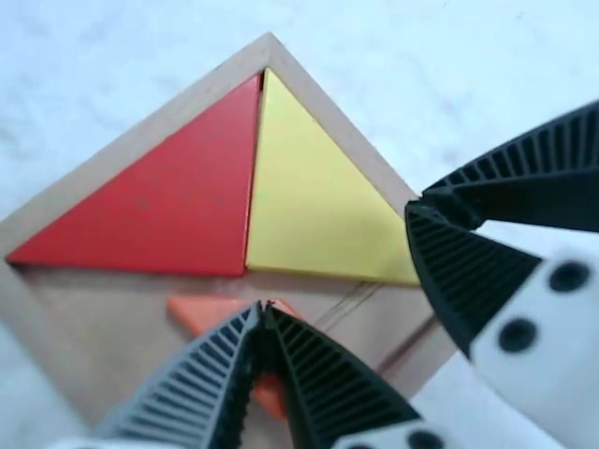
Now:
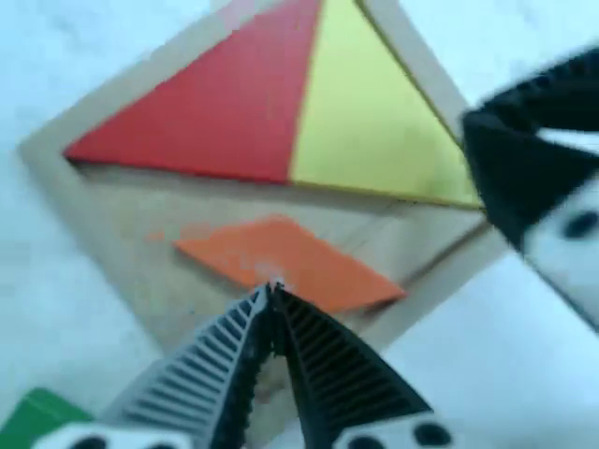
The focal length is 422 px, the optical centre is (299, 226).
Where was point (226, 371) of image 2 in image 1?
on the gripper
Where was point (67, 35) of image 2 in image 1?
[14, 138]
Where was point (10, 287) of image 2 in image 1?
out of view
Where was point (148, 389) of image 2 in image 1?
on the gripper
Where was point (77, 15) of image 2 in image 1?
[23, 117]
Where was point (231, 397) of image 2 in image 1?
on the gripper
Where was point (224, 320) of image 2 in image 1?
on the gripper
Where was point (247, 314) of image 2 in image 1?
on the gripper
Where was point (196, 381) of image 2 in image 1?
on the gripper
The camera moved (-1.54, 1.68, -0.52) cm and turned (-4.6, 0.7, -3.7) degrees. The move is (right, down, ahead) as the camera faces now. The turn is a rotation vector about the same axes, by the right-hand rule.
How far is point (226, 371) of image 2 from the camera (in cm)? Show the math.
Match in image 1: it moves with the camera, so can't triangulate
Depth ≈ 9.3 cm
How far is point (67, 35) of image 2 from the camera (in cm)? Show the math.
Match in image 1: (14, 138)
Lens distortion: small
Without the rotation = (14, 138) rotated by (4.6, -0.7, 3.7) degrees = (8, 82)
Disparity in x = 8 - 67 = -59 px
Pixels from centre = 8 - 299 = -291 px
Depth = (focal length · move right - pixels from centre · move ahead) / disparity = (422 · (-1.54) - (-291) · (-0.52)) / (-59) = (-649.88 - 151.32) / (-59) = -801.2 / (-59) = 13.6 cm
